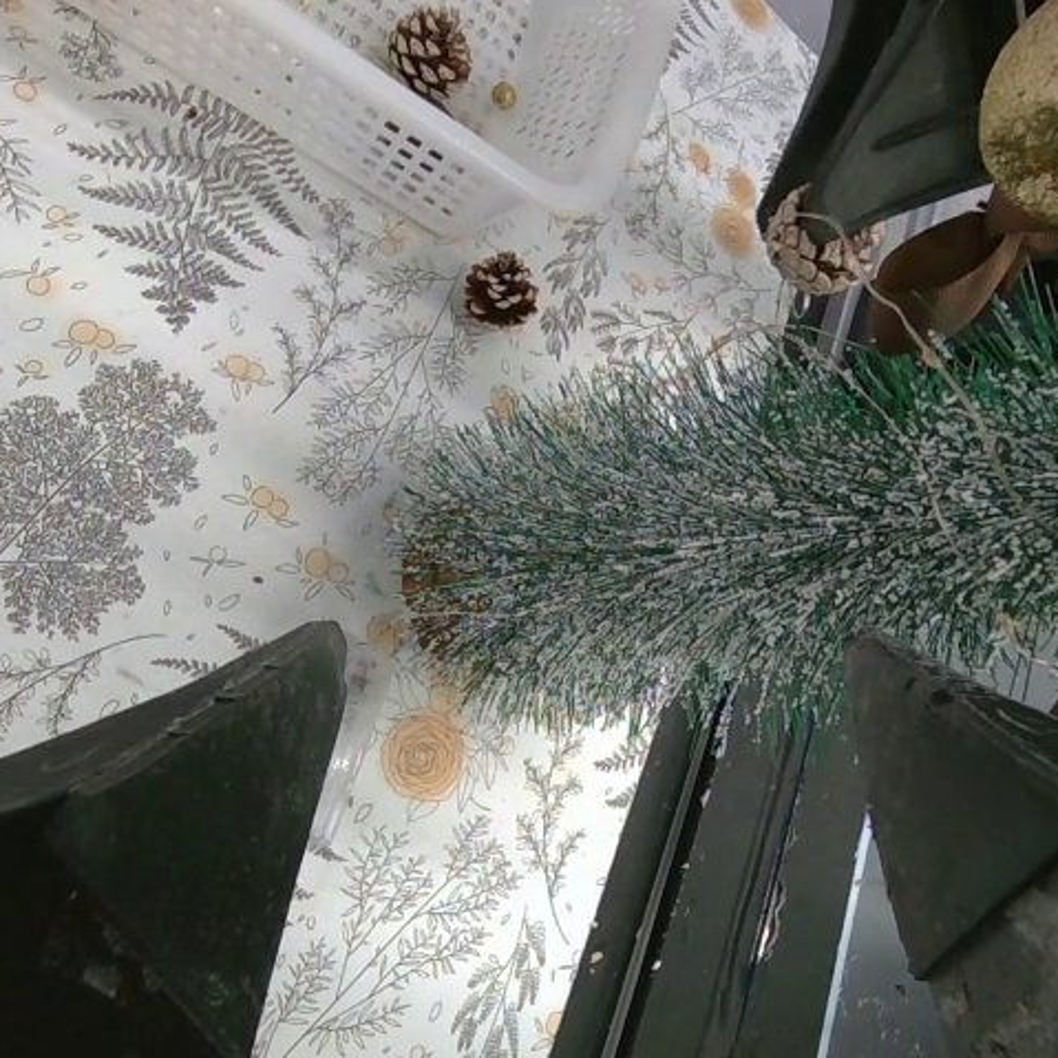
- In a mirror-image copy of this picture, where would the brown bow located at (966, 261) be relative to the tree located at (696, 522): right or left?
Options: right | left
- left
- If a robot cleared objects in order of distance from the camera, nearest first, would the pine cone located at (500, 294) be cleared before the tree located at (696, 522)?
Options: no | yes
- no
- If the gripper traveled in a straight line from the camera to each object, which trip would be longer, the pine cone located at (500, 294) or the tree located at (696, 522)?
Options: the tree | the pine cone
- the pine cone
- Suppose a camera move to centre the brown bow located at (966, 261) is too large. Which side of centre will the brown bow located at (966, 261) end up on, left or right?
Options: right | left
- left
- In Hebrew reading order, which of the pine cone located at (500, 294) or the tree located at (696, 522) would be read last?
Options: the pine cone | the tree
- the pine cone
